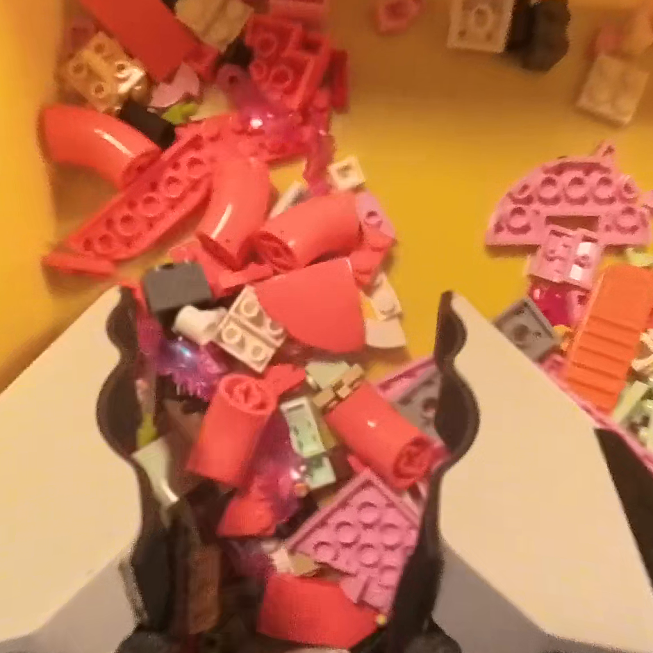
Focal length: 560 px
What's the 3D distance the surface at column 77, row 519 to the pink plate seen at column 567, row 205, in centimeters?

About 15.1 centimeters.

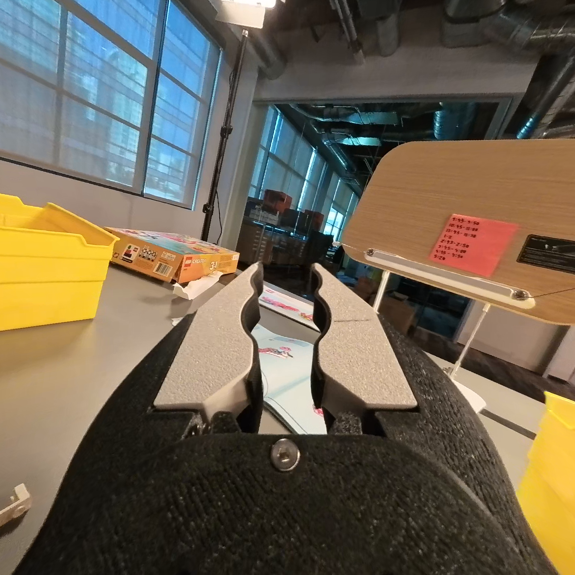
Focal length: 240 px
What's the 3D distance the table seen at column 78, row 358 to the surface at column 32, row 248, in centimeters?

About 10.5 centimeters.

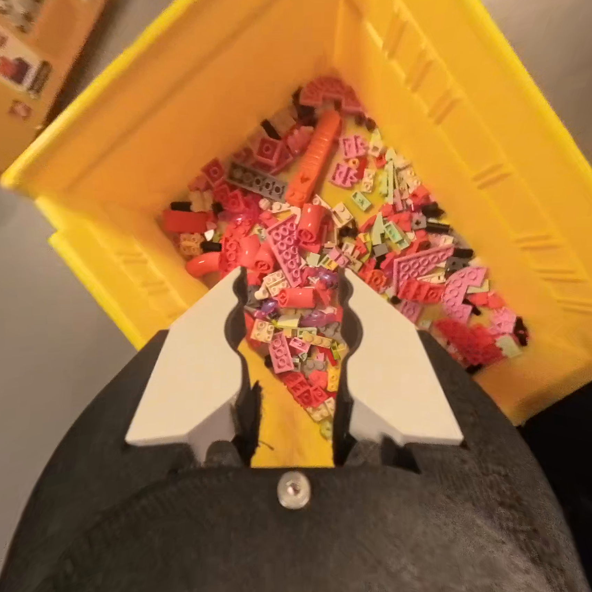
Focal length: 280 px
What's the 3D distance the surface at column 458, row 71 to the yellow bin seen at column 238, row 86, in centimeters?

About 12.2 centimeters.

